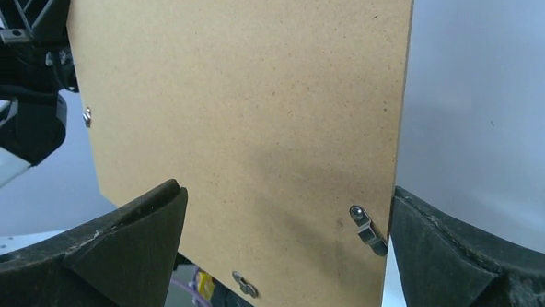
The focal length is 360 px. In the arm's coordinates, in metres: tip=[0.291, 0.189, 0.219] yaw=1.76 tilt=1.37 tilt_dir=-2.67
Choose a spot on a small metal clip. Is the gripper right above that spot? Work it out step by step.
Small metal clip: pixel (367, 229)
Spot straight below the gripper: (311, 199)
Offset right in the image ≈ 0.024 m
Offset up in the image ≈ -0.015 m
Image right, in the arm's axes = (cos(yaw), sin(yaw)) = (cos(1.76), sin(1.76)) = (-0.188, 0.982)
Image up, in the arm's axes = (-sin(yaw), cos(yaw)) = (-0.982, -0.188)
Move = offset right × image right + offset up × image up = 0.024 × (-0.188, 0.982) + (-0.015) × (-0.982, -0.188) = (0.010, 0.026) m
Goal = tip + move = (0.291, 0.189) + (0.010, 0.026) = (0.301, 0.215) m
Distance to move = √(0.010² + 0.026²) = 0.028 m
Lined up (within 0.02 m)? 0.028 ≥ 0.02, so no
